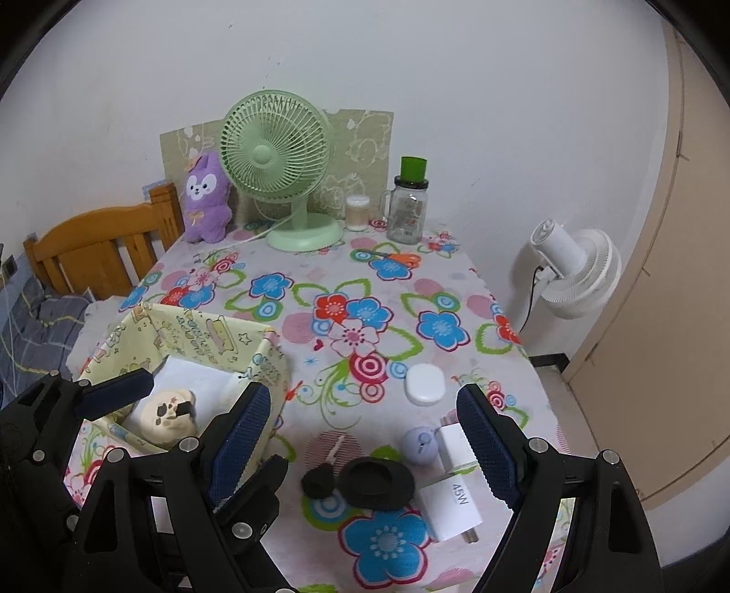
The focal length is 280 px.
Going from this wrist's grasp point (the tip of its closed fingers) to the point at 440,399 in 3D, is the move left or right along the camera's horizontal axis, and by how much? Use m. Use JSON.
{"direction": "right", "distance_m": 0.085}

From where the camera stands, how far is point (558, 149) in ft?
1.802

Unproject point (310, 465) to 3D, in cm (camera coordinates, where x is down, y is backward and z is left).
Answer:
(15.0, -24.3, 5.2)

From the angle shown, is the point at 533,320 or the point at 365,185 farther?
the point at 533,320

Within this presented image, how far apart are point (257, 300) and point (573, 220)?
0.944 meters

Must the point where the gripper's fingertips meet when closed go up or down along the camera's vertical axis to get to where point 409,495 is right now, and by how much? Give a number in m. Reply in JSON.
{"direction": "down", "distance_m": 0.134}

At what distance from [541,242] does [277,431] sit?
70.6cm

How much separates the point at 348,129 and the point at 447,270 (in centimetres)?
39.3

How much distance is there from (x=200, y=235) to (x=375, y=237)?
1.363ft

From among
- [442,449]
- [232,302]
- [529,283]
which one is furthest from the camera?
[529,283]

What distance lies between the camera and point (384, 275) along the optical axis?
49.7 cm

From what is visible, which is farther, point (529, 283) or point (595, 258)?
point (529, 283)

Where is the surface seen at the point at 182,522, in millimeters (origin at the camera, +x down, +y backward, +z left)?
(50, -42, 43)

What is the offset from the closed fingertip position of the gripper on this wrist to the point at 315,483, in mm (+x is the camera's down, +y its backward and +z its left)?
(124, -96, 46)

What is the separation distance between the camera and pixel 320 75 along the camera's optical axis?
0.451 metres

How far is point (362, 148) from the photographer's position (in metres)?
0.579

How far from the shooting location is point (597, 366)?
0.954 meters

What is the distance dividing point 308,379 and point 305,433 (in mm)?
71

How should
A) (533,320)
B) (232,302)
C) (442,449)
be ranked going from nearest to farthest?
(442,449), (232,302), (533,320)

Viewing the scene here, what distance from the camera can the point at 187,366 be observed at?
0.307 m

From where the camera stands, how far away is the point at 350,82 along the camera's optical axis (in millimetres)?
469

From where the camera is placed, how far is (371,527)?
0.650 feet

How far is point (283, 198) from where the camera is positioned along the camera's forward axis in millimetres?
474

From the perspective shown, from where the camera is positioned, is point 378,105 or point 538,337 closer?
point 378,105

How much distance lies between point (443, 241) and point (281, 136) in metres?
0.420

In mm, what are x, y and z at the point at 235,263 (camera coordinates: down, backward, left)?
(-97, -513, 253)

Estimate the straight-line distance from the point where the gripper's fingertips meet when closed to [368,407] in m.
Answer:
0.183
